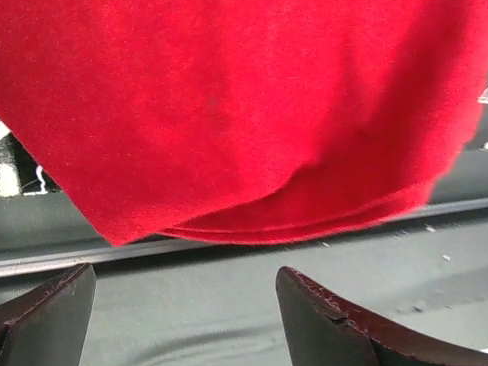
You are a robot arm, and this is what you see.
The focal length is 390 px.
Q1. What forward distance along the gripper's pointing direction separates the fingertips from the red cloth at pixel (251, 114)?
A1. approximately 4.0 centimeters

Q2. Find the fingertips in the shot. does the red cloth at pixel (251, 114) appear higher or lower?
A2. higher

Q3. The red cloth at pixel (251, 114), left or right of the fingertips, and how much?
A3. 2.4 centimeters to the right

